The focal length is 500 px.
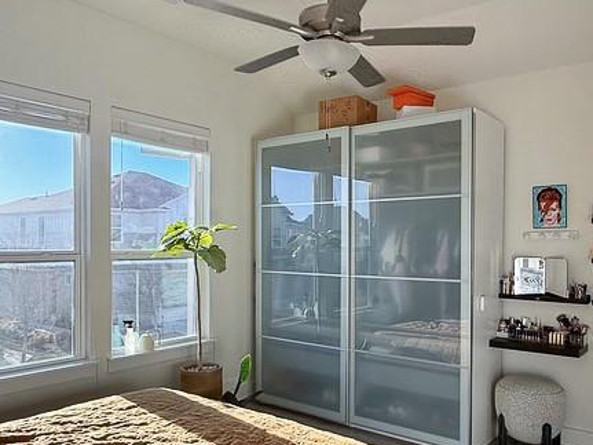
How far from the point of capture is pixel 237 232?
433 cm

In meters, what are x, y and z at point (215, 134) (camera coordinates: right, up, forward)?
(-0.64, 0.70, 4.14)

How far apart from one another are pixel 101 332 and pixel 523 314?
296 cm

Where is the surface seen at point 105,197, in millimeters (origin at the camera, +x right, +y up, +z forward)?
(-1246, 155, 3433)

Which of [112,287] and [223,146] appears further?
[223,146]

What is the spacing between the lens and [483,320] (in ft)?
11.1

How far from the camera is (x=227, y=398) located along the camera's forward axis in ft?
12.5

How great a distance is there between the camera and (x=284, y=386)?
423 centimetres

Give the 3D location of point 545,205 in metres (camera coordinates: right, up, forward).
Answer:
(1.80, 0.12, 3.48)

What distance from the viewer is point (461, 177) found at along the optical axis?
3320mm

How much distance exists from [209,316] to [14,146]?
5.89 ft

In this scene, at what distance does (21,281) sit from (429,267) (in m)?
2.59

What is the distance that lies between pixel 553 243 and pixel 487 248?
485 millimetres

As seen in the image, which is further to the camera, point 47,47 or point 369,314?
point 369,314

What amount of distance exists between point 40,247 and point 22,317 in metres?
0.43

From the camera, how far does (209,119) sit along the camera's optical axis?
4096 millimetres

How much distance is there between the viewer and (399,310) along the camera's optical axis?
3.61 m

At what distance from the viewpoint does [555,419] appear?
3114mm

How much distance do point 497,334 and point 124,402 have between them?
2532 millimetres

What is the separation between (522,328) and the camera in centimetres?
343

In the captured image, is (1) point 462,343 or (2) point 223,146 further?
(2) point 223,146
